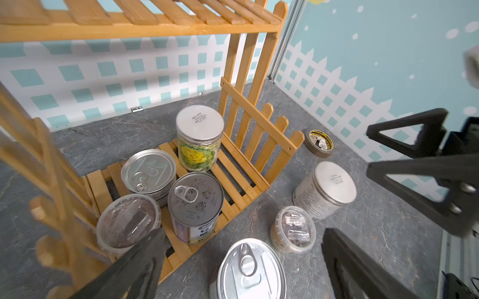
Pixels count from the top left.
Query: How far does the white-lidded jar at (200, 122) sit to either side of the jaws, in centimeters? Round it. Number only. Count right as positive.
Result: -7
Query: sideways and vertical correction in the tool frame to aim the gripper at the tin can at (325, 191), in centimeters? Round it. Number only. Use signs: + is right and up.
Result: +15, -12
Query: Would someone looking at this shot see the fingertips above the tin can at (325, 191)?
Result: no
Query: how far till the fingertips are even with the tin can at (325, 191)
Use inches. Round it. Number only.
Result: 7
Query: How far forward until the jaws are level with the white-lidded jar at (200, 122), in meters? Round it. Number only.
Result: 0.22
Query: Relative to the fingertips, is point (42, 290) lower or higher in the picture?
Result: lower
